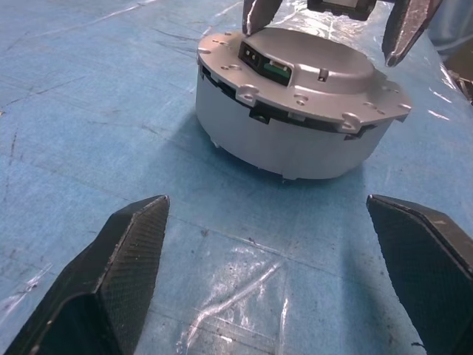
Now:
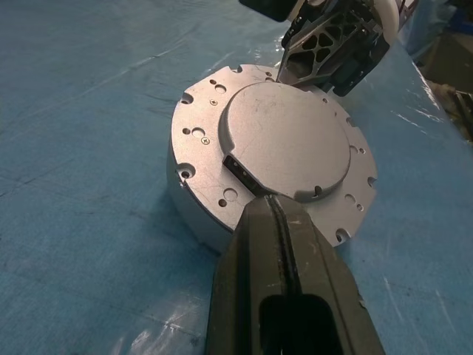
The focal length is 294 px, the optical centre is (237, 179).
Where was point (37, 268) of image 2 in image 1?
[52, 162]
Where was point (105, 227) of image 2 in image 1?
[117, 135]
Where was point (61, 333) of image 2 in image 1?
[78, 214]
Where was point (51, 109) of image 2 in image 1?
[59, 32]
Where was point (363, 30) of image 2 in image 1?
out of view
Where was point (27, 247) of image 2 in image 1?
[42, 145]
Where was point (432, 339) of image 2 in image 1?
hidden
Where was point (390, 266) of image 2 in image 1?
[388, 193]
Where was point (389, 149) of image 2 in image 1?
hidden
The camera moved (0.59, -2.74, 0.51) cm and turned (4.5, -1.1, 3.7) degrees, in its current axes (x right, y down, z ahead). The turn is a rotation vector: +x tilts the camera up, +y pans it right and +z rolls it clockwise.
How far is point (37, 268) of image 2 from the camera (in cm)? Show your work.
Same point in image 1: (52, 162)
Lens distortion: small
Without the rotation = (52, 162) rotated by (-4.5, 1.1, -3.7) degrees = (60, 197)
Parallax in y = 197 − 268 = -71 px
Pixels from centre = 197 − 179 = 18 px
Depth = (focal length × move down − pixels from centre × move ahead) / parallax = (294 × (-2.74) − 18 × 0.51) / (-71) = (-805.56 − 9.18) / (-71) = -814.74 / (-71) = 11.5 cm
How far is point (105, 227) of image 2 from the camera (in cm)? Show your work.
Same point in image 1: (117, 135)
Lens distortion: small
Without the rotation = (117, 135) rotated by (-4.5, 1.1, -3.7) degrees = (123, 166)
Parallax in y = 166 − 227 = -61 px
Pixels from centre = 166 − 179 = -13 px
Depth = (focal length × move down − pixels from centre × move ahead) / parallax = (294 × (-2.74) − (-13) × 0.51) / (-61) = (-805.56 − (-6.63)) / (-61) = -798.93 / (-61) = 13.1 cm
